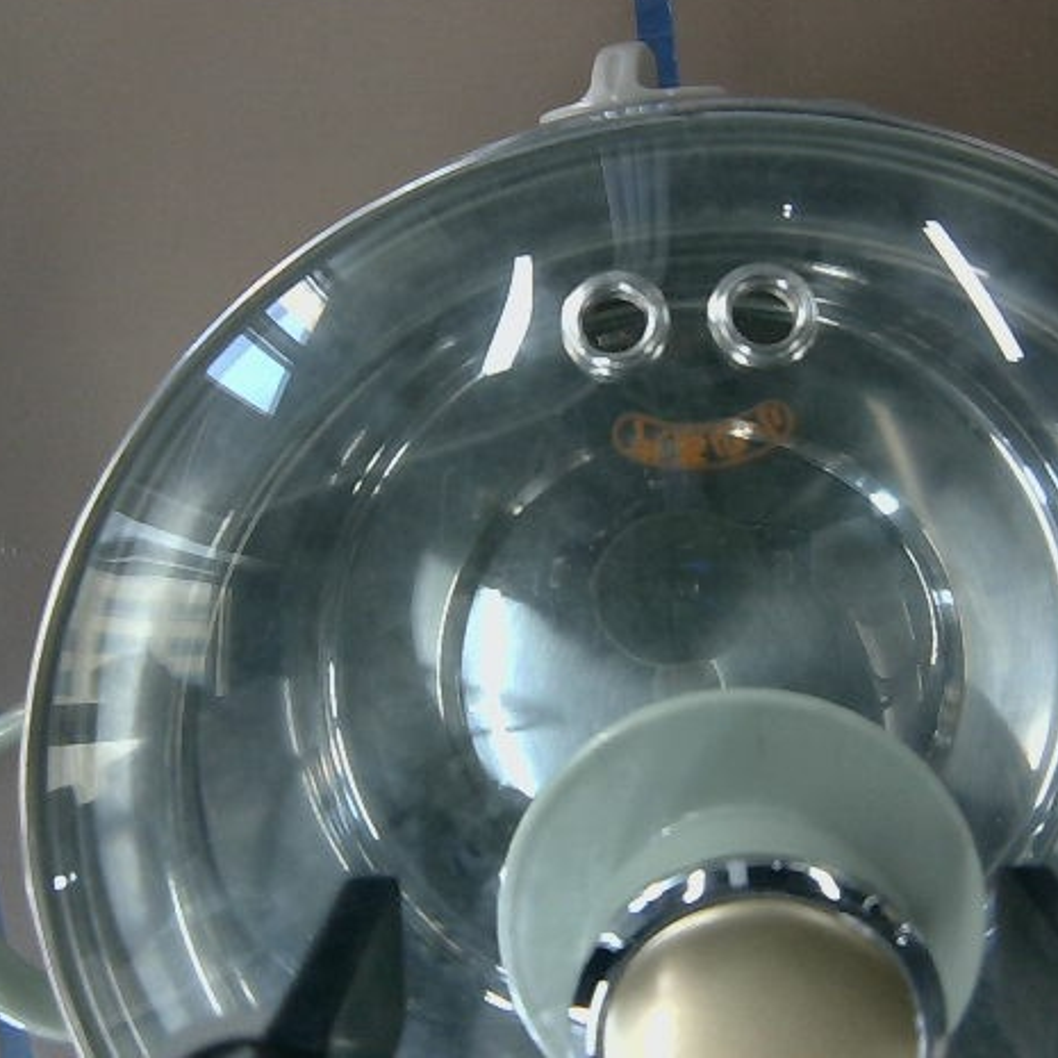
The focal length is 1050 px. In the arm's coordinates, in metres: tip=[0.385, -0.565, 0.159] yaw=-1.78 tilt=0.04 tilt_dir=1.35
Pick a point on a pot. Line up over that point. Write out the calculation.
Pot: at (740, 431)
Going straight down, the gripper lands at: (692, 900)
Error right in the picture ≈ 0.015 m
Error up in the picture ≈ 0.069 m
Picture right, in the arm's axes = (cos(yaw), sin(yaw)) = (cos(-1.78), sin(-1.78)) = (-0.208, -0.978)
Picture up, in the arm's axes = (-sin(yaw), cos(yaw)) = (0.978, -0.208)
Move = error right × picture right + error up × picture up = 0.015 × (-0.208, -0.978) + 0.069 × (0.978, -0.208) = (0.064, -0.029) m
Goal = tip + move = (0.385, -0.565) + (0.064, -0.029) = (0.449, -0.594) m
Length of the move = √(0.064² + (-0.029)²) = 0.070 m
Lined up already (within 0.02 m)? 0.070 ≥ 0.02, so no
